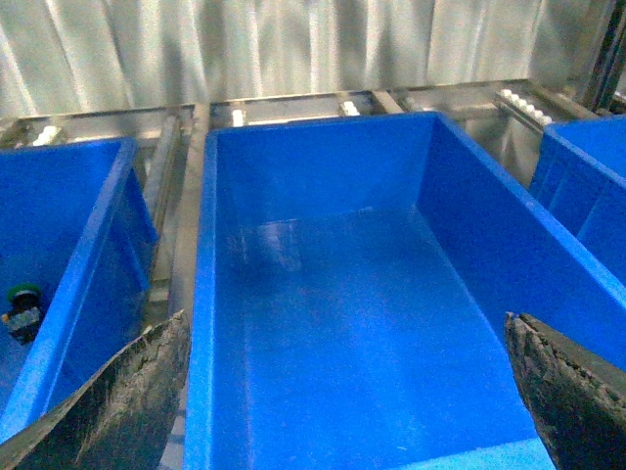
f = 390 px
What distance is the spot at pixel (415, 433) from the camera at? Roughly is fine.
16 in
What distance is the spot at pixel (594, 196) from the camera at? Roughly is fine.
19 in
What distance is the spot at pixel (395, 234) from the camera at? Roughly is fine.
26 in
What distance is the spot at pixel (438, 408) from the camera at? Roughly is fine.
16 in
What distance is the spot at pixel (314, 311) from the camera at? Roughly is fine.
21 in
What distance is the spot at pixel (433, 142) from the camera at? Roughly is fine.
25 in
